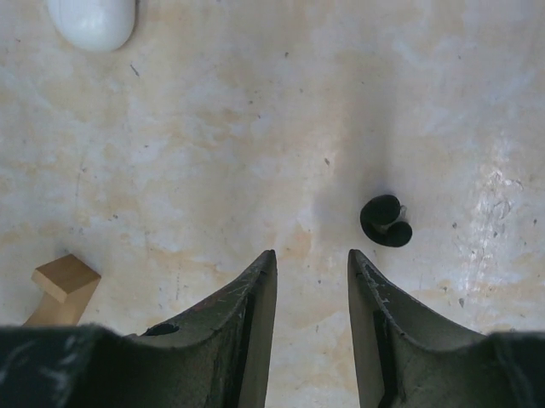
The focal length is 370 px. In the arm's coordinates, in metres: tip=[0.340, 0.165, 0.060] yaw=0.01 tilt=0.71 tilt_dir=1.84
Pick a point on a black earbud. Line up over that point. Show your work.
Black earbud: pixel (385, 221)
Where the gripper would land: (331, 230)
Error right in the image ≈ 0.028 m
Error up in the image ≈ 0.009 m
Image right, in the arm's axes = (cos(yaw), sin(yaw)) = (cos(0.01), sin(0.01)) = (1.000, 0.010)
Image up, in the arm's axes = (-sin(yaw), cos(yaw)) = (-0.010, 1.000)
Move = error right · image right + error up · image up = 0.028 · (1.000, 0.010) + 0.009 · (-0.010, 1.000) = (0.028, 0.009) m
New position = tip + move = (0.340, 0.165) + (0.028, 0.009) = (0.368, 0.174) m
Distance to move = √(0.028² + 0.009²) = 0.029 m
Lined up before moving (within 0.02 m)? 0.029 ≥ 0.02, so no
